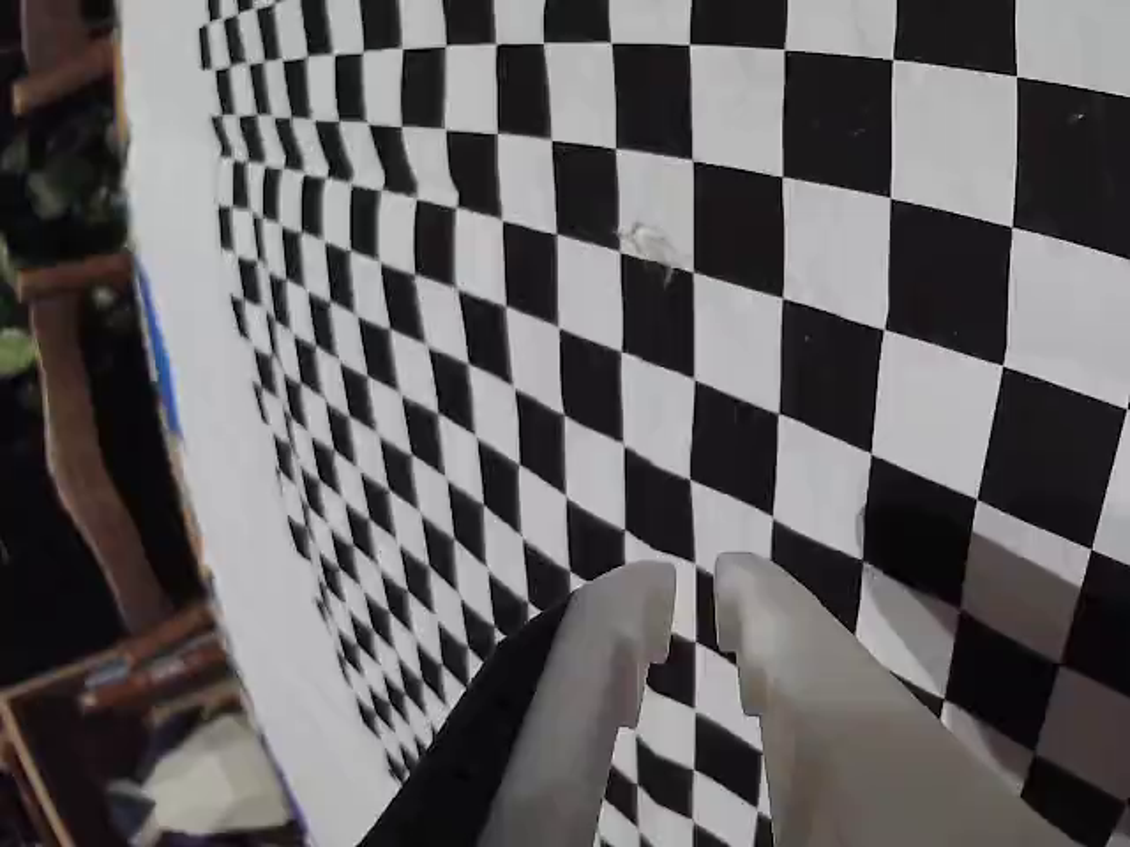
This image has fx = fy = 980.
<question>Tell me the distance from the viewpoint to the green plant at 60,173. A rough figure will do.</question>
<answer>About 0.83m.</answer>
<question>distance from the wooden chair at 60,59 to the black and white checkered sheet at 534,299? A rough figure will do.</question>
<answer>About 0.54m.</answer>
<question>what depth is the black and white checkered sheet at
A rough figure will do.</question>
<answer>About 0.21m.</answer>
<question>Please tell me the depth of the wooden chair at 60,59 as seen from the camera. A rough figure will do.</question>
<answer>About 0.52m.</answer>
